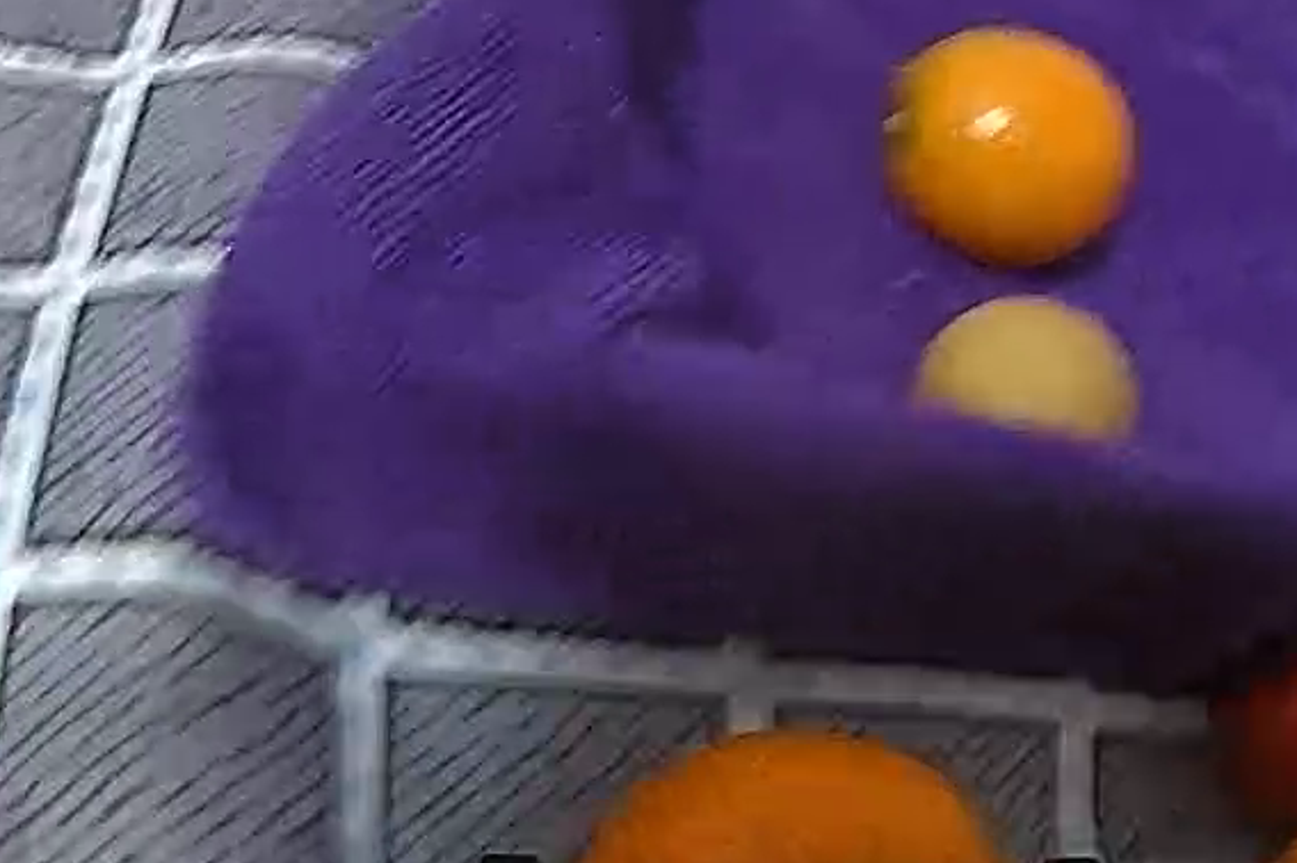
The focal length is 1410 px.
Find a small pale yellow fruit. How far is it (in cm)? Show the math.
Pixel: (1019, 361)
Edge pixels: (930, 343), (1133, 380)
Span in pixels = sqrt((1133 - 930)**2 + (380 - 343)**2) = 206 px
True span ~ 2.5 cm
Depth = focal length * true span / span in pixels = 1410 * 2.5 / 206 = 17.1 cm
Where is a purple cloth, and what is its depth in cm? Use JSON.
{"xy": [576, 320], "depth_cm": 12.3}
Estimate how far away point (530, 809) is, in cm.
13.7
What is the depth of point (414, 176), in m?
0.12
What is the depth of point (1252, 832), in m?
0.17
